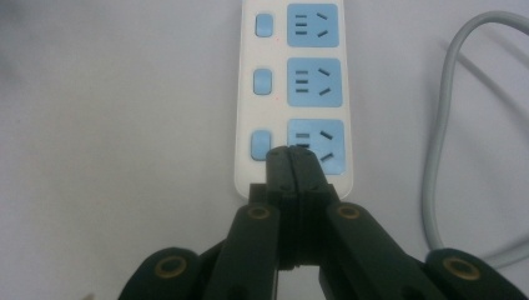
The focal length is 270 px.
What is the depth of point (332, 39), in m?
0.180
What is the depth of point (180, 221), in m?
0.183
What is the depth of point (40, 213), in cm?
18.6
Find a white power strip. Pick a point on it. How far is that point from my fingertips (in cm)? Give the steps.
Where the fingertips would meet: at (285, 165), depth ≈ 11.2 cm
White power strip: at (292, 105), depth ≈ 17.0 cm
Ahead = object depth − fingertip depth = 17.0 − 11.2 = 5.8 cm
Right of the fingertips ≈ 0.9 cm
Down from the fingertips ≈ -3.4 cm
Total distance = √(ahead² + right² + down²) = √(5.8² + 0.9² + (-3.4)²) = 6.8 cm
